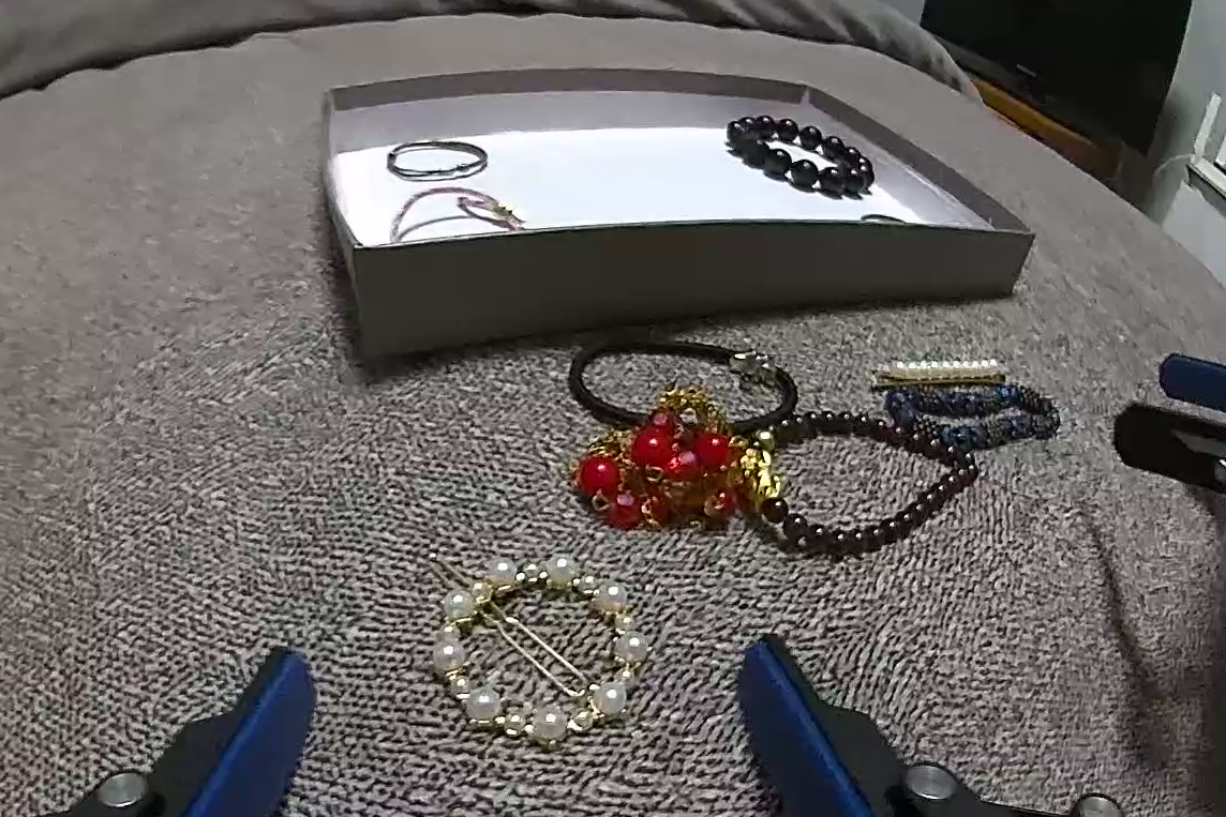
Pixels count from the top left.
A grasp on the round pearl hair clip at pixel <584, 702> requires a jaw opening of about 4.1 cm.
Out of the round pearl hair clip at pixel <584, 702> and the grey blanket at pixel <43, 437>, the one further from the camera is the grey blanket.
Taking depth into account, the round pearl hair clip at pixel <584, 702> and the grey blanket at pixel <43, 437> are 17.4 cm apart.
